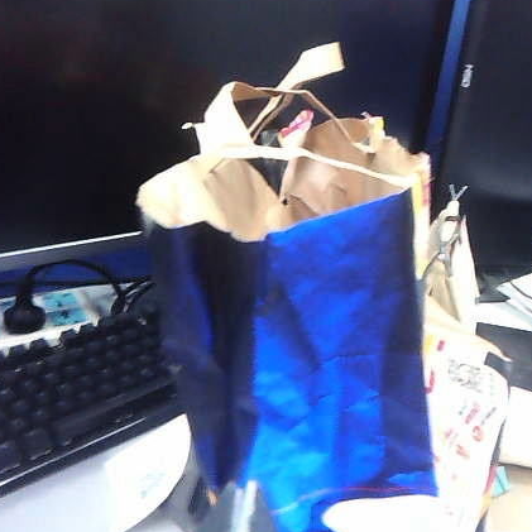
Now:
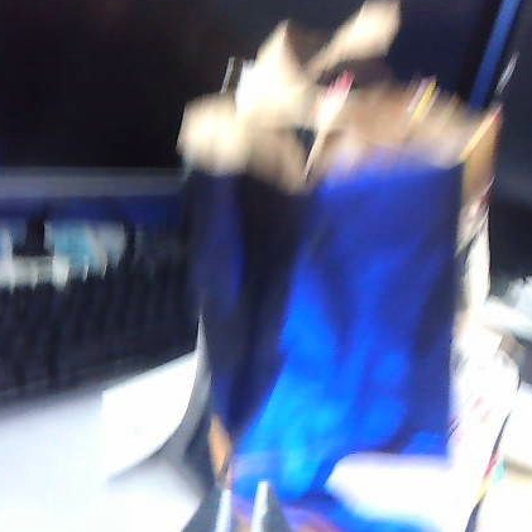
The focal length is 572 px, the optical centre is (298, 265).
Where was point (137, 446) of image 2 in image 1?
[145, 503]
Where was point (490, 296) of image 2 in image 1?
[482, 295]
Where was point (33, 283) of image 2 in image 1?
[27, 354]
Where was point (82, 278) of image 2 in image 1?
[75, 344]
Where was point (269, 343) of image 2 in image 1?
[242, 401]
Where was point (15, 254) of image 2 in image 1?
[7, 326]
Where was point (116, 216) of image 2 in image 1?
[103, 271]
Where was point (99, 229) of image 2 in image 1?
[87, 290]
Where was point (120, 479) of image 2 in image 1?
out of view
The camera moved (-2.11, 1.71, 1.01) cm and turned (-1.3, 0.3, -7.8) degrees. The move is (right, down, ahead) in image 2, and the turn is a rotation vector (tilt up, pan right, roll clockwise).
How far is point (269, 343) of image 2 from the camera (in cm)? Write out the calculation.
In image 1: (242, 401)
Lens distortion: small
With the camera's turn undone = (242, 401) rotated by (1.3, -0.3, 7.8) degrees = (222, 378)
Parallax in x = 222 - 269 = -47 px
Pixels from centre = 222 - 298 = -76 px
Depth = (focal length · move right - pixels from centre · move ahead) / parallax = (572 · (-2.11) - (-76) · 1.01) / (-47) = (-1206.92 - (-76.76)) / (-47) = -1130.16 / (-47) = 24.0 cm
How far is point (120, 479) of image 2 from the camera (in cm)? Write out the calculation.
In image 1: out of view, so can't triangulate
Depth ≈ 41.4 cm
